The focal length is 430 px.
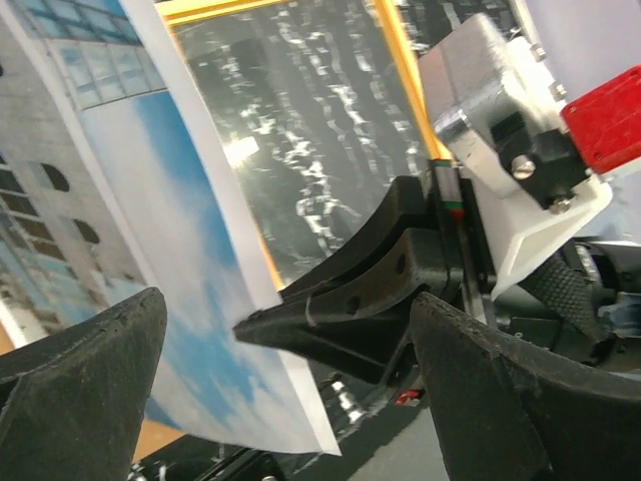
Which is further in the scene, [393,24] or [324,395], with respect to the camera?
[393,24]

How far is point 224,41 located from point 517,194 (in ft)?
1.567

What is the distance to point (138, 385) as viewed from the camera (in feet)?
0.391

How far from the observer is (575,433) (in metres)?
0.064

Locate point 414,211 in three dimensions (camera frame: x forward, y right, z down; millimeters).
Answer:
(166, 35, -11)

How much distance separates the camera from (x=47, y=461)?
2.93 inches

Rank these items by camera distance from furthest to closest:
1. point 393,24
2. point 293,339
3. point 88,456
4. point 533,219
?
point 393,24 > point 293,339 > point 533,219 > point 88,456

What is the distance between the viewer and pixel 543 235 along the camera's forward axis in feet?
0.451

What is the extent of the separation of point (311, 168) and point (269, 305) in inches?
14.63

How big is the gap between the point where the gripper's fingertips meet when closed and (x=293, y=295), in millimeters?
57

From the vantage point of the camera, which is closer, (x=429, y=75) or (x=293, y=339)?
(x=429, y=75)

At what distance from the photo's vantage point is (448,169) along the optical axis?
17.8 cm

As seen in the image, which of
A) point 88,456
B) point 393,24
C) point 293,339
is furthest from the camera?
point 393,24

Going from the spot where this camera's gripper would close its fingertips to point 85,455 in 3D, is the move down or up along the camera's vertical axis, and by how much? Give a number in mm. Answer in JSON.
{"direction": "down", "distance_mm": 27}

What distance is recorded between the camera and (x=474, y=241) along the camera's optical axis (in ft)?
0.518

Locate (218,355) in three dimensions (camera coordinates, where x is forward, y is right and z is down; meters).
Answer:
(0.247, -0.059, 0.066)

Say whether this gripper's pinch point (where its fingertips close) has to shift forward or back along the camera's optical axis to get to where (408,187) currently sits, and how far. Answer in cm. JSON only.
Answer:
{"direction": "forward", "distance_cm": 2.4}

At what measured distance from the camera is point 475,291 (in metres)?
0.152

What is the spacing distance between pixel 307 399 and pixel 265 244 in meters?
0.293

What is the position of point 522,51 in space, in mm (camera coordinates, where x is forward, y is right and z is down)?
(123, 56, -52)

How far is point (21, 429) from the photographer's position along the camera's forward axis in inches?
2.63

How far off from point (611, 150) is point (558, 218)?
31mm

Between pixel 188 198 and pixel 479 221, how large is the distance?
114 millimetres

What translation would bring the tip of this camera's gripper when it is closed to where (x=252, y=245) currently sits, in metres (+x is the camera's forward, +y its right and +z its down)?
(0.042, -0.018, -0.017)

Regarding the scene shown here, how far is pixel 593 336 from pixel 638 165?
0.295 ft

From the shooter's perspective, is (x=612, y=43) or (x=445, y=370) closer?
(x=445, y=370)

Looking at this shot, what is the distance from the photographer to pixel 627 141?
102mm
